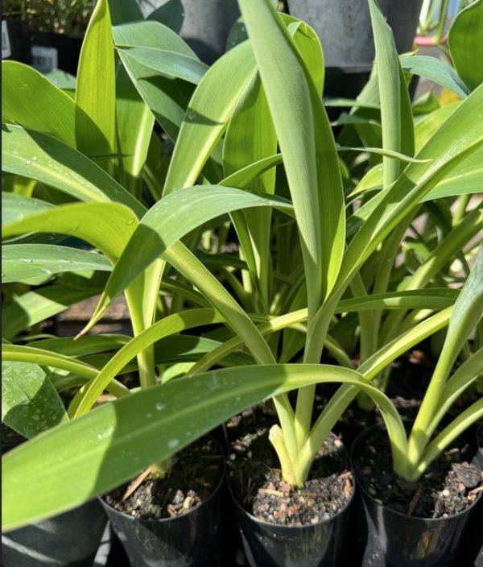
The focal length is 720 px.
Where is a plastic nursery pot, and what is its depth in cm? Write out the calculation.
Location: (292, 539)
Edges: (242, 537), (342, 540)
Size in pixels = √((342 − 242)² + (540 − 537)²) = 100 px
Real size ≈ 6.1 cm
Distance from the camera = focal length × real size / size in pixels = 720 × 6.1 / 100 = 43.9 cm
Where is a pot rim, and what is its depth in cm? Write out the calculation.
Location: (191, 511)
Edges: (129, 519), (225, 467)
Size in pixels = √((225 − 129)² + (519 − 467)²) = 109 px
Real size ≈ 6.9 cm
Distance from the camera = focal length × real size / size in pixels = 720 × 6.9 / 109 = 45.6 cm
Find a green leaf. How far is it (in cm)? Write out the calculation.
Location: (242, 154)
Edges: (252, 80), (265, 310)
Size in pixels = √((265 − 252)² + (310 − 80)²) = 230 px
Real size ≈ 13.8 cm
Distance from the camera = focal length × real size / size in pixels = 720 × 13.8 / 230 = 43.2 cm
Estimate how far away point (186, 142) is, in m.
0.419
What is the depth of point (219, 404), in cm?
31.6
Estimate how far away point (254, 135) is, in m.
0.427
